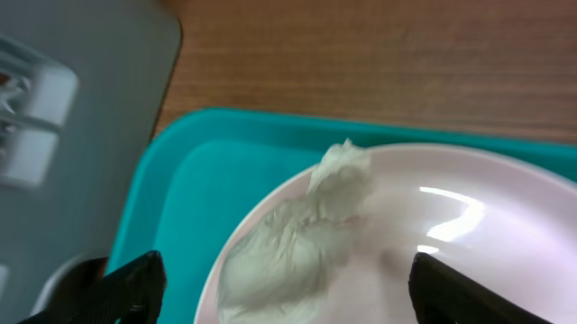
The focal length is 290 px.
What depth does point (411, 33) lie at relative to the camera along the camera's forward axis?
15.8cm

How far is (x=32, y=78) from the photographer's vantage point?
0.138m

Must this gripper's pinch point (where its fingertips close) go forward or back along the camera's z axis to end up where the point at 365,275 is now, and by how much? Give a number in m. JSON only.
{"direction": "forward", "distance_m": 0.035}

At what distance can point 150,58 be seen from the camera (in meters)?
0.191

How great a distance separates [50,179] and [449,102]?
0.673 feet

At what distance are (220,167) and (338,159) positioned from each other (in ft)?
0.261

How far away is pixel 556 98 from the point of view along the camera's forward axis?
13.3cm

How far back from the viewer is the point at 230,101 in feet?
0.601

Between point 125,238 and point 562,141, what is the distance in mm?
225

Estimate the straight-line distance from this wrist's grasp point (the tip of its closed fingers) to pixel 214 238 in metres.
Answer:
0.079

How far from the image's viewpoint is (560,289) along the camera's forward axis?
10.1 cm

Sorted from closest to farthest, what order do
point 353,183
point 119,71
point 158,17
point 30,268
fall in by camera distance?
point 353,183 → point 30,268 → point 119,71 → point 158,17

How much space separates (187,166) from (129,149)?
0.042 m

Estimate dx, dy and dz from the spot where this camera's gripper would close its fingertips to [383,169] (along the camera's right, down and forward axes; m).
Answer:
(0.041, -0.031, 0.027)

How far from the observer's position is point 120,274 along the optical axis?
0.074 metres

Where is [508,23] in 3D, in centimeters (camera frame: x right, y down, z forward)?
(11.2, -6.9, 14.5)

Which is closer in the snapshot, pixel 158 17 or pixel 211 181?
pixel 211 181

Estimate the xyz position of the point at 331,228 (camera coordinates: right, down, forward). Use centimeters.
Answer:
(2.0, 2.9, 12.6)

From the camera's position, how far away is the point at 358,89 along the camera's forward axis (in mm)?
160

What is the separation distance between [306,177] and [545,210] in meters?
0.086

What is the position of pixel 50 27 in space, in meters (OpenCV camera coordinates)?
(-0.113, -0.064, 0.139)

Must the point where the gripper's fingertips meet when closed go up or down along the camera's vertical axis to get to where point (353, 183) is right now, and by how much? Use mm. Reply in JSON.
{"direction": "up", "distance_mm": 26}

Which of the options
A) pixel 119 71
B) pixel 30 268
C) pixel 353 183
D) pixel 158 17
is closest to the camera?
pixel 353 183

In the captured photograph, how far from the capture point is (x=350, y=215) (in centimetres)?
12.8

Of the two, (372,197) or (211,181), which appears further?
(211,181)

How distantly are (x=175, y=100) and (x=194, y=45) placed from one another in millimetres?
41

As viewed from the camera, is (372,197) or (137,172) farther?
(137,172)
